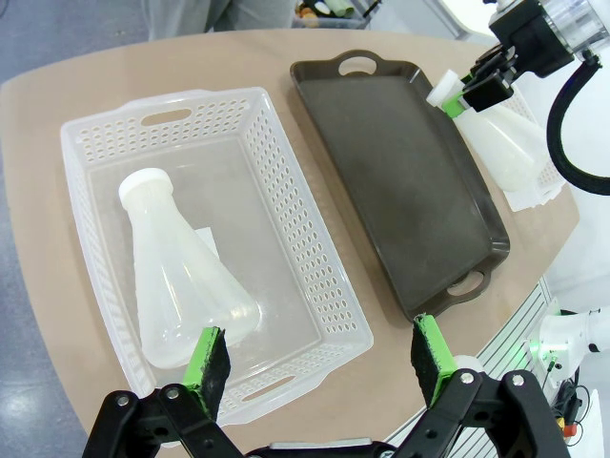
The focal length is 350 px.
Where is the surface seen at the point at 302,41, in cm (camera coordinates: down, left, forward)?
(-30.8, 0.3, 49.8)

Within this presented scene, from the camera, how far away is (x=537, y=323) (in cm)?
76.4

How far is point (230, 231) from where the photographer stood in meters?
0.363

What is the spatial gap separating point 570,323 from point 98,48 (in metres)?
2.077

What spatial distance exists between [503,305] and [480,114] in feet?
1.083

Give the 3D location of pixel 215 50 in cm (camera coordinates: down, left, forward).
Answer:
(-25.5, 12.4, 42.5)

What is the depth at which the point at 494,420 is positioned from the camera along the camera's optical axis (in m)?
0.087

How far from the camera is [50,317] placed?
0.850 ft

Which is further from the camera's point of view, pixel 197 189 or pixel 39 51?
pixel 39 51

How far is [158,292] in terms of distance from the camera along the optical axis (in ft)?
0.826

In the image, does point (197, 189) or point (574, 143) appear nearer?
point (197, 189)

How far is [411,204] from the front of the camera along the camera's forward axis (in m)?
0.479

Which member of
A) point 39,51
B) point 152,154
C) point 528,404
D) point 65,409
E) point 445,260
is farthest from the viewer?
point 39,51

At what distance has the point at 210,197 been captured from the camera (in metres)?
0.365

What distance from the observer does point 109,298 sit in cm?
24.8

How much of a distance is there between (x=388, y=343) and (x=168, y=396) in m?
0.354

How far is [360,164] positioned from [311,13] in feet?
5.682

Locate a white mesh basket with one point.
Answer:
[315,239]
